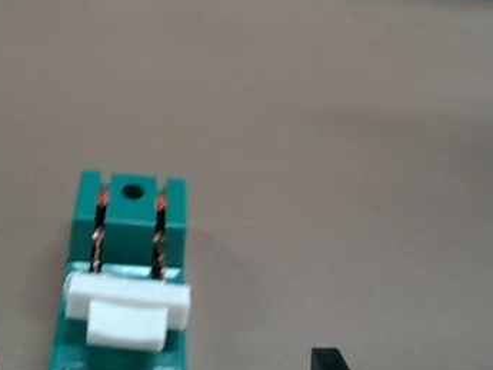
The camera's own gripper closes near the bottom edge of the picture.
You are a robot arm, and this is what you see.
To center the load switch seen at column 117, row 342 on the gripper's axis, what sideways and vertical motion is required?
Slide 1.0 cm left and 1.0 cm up.

